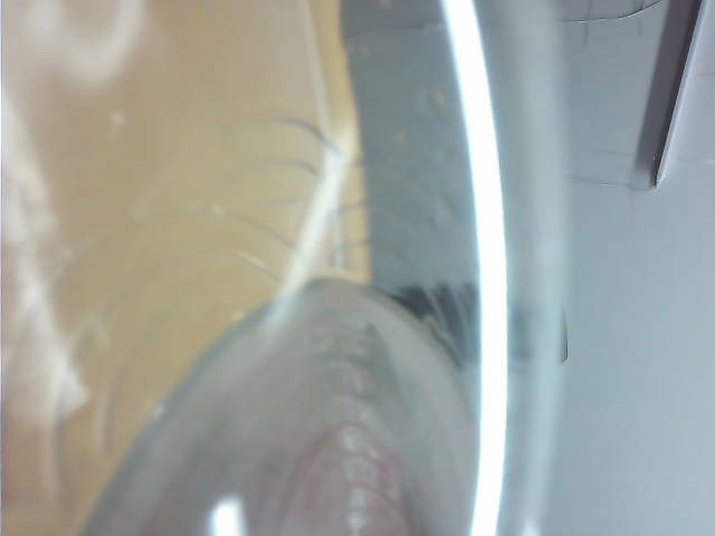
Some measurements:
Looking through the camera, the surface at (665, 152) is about 118.1 centimeters away.
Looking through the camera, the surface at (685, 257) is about 116.8 centimeters away.
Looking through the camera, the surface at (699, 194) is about 118.6 centimeters away.
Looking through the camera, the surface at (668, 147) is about 118.2 centimeters away.
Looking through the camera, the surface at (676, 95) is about 117.0 centimeters away.
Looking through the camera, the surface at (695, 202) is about 118.5 centimeters away.
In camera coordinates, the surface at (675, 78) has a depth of 118.4 centimeters.
